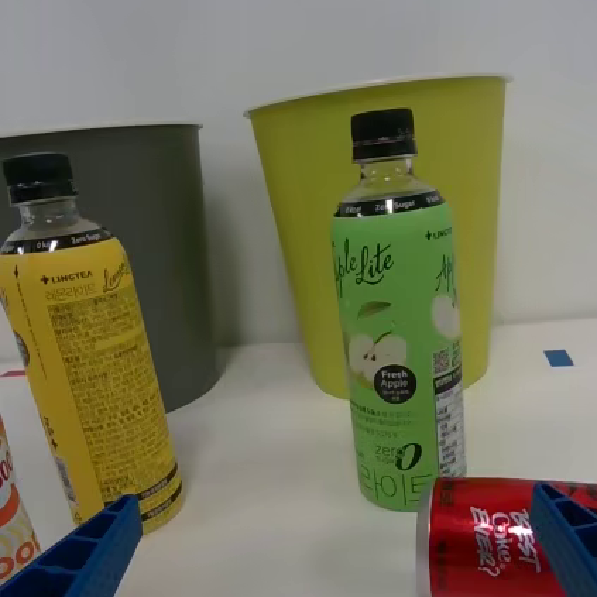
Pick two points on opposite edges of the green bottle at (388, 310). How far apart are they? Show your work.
True size ≈ 5.9 cm
Opposite edges: (341, 315), (457, 304)
Size in pixels = sqrt((457 - 341)^2 + (315 - 304)^2) = 117 px
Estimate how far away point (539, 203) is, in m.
0.552
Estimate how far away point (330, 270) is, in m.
0.409
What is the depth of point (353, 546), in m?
0.287
